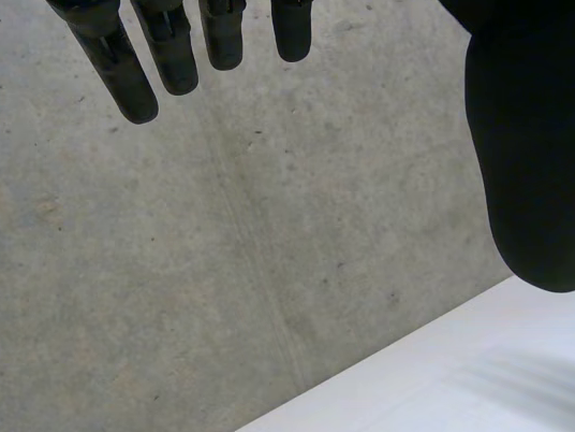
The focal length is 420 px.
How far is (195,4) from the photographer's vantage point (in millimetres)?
677

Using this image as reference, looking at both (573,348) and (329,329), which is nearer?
(573,348)

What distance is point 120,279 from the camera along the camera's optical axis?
0.614 m

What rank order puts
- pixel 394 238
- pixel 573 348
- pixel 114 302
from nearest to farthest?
pixel 573 348, pixel 114 302, pixel 394 238

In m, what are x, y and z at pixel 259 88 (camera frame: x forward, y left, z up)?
(0.703, 0.047, 0.212)

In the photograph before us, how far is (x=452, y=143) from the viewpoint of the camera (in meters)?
0.823

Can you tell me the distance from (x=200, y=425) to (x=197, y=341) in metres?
0.124

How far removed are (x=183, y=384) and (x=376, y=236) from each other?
0.397m

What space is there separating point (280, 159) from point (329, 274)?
212mm

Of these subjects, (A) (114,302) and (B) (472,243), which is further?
(B) (472,243)

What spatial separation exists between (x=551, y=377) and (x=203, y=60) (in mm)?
650

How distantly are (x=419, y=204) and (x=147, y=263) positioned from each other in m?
0.492

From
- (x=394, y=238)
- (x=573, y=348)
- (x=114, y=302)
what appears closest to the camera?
(x=573, y=348)

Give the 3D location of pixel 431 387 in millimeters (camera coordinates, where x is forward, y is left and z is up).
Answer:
(549, -191, -227)

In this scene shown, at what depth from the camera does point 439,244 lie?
2.608 ft

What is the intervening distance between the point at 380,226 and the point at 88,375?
514 millimetres

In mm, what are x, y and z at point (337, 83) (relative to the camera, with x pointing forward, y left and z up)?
(750, -90, 238)

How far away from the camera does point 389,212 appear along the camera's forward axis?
76.5 centimetres

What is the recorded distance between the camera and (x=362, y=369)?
2.265 feet

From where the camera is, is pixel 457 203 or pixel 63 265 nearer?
pixel 63 265

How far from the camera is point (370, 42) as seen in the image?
2.555 ft

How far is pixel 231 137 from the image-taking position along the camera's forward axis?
68.1 centimetres

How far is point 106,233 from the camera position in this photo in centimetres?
61.3
